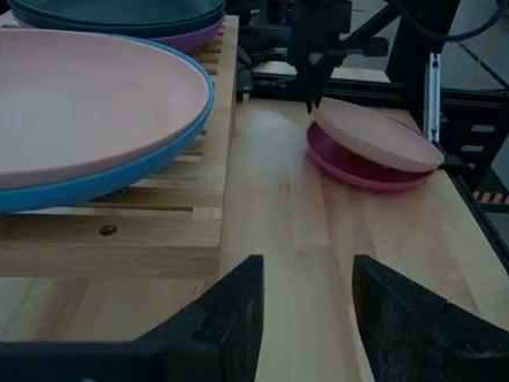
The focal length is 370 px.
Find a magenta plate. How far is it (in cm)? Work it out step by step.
Position in the image: (353, 172)
Edge pixels: (306, 143), (413, 187)
Apparent size = √((413 − 306)² + (187 − 143)²) = 116 px
True size ≈ 16.0 cm
Distance = focal length × true size ÷ apparent size = 370 × 16.0 ÷ 116 = 51.0 cm
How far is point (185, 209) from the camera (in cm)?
20.4
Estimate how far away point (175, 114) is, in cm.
22.8
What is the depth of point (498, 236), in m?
0.46
